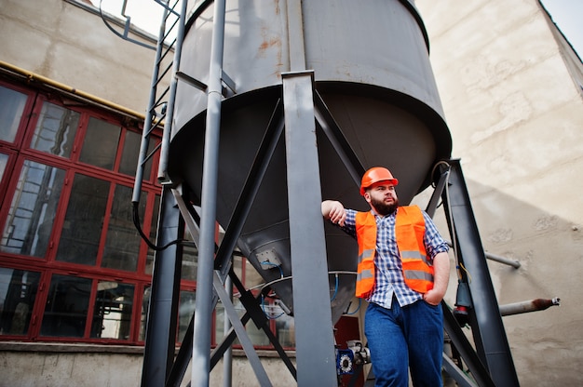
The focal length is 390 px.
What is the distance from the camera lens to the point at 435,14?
8.18 meters

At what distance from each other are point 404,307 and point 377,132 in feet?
4.41

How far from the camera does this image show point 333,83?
8.55 feet

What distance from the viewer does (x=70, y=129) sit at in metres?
6.26

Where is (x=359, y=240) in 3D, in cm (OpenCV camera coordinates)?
(39, 27, 221)

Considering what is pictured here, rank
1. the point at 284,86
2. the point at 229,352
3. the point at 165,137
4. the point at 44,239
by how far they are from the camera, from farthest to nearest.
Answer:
1. the point at 44,239
2. the point at 229,352
3. the point at 165,137
4. the point at 284,86

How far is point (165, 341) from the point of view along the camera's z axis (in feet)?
10.1

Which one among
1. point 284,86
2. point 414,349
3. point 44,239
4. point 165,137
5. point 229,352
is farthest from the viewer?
point 44,239

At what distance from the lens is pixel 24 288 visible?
5.06 meters

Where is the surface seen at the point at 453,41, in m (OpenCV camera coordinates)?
(3.15, -2.97, 7.62)

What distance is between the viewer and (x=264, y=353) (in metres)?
6.48

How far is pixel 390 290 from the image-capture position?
6.54ft

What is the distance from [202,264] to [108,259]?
4280 mm

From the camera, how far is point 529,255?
5.50 m

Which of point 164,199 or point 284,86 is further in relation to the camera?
point 164,199

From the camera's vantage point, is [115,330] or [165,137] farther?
[115,330]

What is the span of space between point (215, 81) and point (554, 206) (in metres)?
5.08

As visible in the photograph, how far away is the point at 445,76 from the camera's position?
7.60 m

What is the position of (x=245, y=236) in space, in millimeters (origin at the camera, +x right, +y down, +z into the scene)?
(-379, 356, 3215)

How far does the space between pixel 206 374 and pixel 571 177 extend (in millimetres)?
5470

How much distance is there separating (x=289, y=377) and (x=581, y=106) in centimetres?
610

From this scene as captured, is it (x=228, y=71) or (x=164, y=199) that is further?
(x=164, y=199)

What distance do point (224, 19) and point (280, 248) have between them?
5.82 ft
